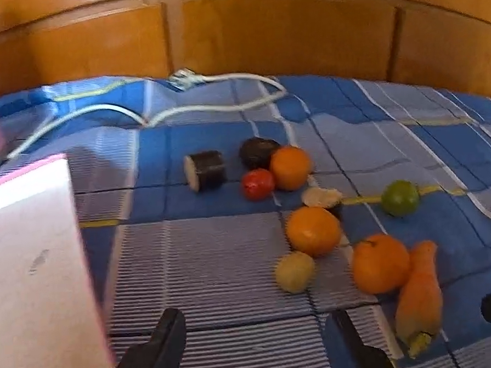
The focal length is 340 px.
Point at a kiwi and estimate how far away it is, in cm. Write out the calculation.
Pixel: (294, 272)
Endpoints: (281, 289), (306, 254)
Size in pixels = sqrt((306 - 281)^2 + (289 - 254)^2) = 43 px
Real size: about 2.7 cm
Distance = focal length * real size / size in pixels = 340 * 2.7 / 43 = 21.3 cm
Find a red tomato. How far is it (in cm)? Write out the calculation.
Pixel: (258, 184)
Endpoints: (241, 191), (273, 179)
Size in pixels = sqrt((273 - 241)^2 + (191 - 179)^2) = 34 px
Real size: about 2.8 cm
Distance = focal length * real size / size in pixels = 340 * 2.8 / 34 = 28.0 cm
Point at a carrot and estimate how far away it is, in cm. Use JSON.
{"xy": [419, 295], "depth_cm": 18.1}
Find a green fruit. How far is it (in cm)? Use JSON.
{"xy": [401, 198], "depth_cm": 25.8}
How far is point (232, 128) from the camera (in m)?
0.357
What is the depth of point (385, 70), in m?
0.534
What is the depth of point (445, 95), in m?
0.504
